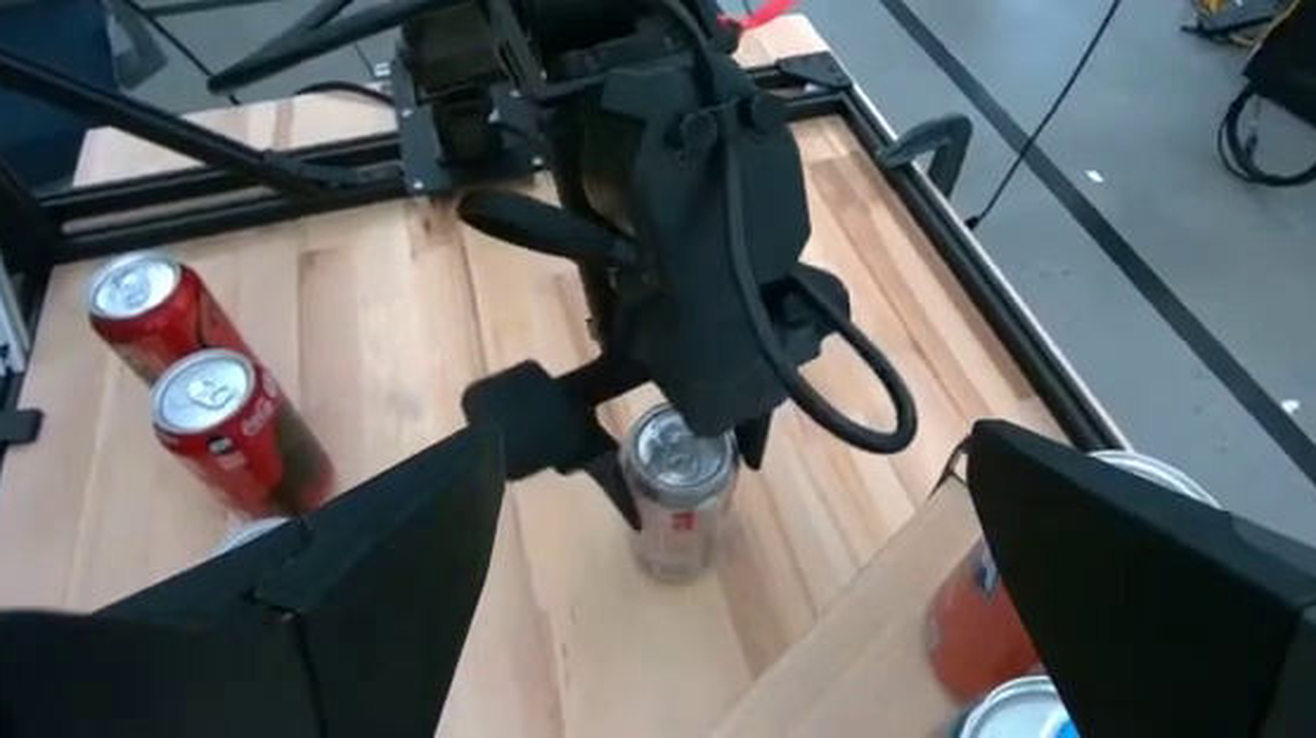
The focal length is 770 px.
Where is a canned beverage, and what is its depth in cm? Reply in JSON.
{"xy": [230, 426], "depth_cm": 41.3}
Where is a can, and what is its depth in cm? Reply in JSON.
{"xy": [162, 320], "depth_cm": 46.3}
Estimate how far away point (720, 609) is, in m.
0.47
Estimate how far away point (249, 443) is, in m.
0.42
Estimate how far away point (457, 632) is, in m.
0.09
